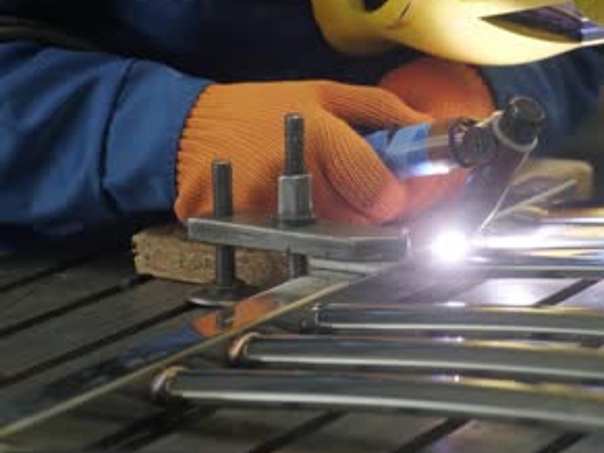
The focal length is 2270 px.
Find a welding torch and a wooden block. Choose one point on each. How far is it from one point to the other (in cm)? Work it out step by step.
Welding torch: at (468, 152), depth ~ 156.7 cm
Wooden block: at (270, 267), depth ~ 162.3 cm
Offset in the image plane ~ 16.2 cm
Depth offset = 162.3 - 156.7 = 5.6 cm
Total distance = sqrt(offset in the image plane**2 + depth offset**2) = sqrt(16.2**2 + 5.6**2) = 17.1 cm
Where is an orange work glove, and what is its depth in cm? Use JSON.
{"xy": [324, 148], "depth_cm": 160.4}
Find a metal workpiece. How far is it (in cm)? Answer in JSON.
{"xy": [447, 400], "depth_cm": 130.1}
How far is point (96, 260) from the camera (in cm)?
170.4
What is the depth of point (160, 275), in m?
1.65
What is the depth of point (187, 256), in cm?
163.1
